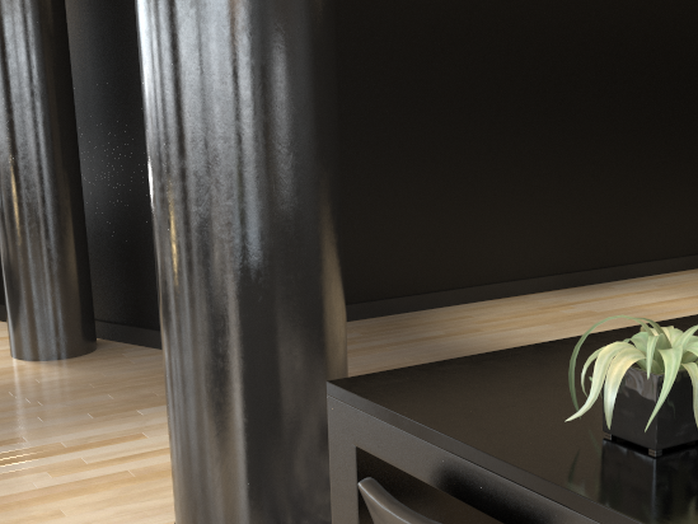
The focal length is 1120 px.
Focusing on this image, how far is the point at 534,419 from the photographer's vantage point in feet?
7.17

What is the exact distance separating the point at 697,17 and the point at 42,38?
212 inches

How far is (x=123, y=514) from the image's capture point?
460 cm

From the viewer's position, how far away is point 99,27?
7.37 metres

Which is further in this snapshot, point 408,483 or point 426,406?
point 408,483

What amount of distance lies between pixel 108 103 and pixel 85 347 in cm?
158

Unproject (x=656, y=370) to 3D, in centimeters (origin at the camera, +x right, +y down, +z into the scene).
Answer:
(55, 19, 198)

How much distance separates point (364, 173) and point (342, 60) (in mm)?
791

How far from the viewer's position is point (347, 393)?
95.9 inches

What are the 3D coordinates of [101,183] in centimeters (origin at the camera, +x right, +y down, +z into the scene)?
(-164, -51, 760)

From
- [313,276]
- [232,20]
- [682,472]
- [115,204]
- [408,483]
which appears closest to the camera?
[682,472]

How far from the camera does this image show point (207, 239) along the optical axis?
340 centimetres

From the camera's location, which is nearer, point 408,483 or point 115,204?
point 408,483

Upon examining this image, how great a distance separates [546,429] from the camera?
2121 mm

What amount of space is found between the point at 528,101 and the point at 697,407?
22.9 ft

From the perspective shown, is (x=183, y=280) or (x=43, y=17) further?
(x=43, y=17)

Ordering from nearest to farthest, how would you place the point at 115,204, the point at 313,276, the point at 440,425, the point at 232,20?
the point at 440,425, the point at 232,20, the point at 313,276, the point at 115,204

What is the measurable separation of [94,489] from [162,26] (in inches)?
93.0

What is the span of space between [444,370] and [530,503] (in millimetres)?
707

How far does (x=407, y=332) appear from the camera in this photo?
7.73 meters

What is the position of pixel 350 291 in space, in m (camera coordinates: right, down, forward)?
(0.01, 0.22, 8.13)

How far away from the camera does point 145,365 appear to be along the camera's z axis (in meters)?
7.05

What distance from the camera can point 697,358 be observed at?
200 centimetres
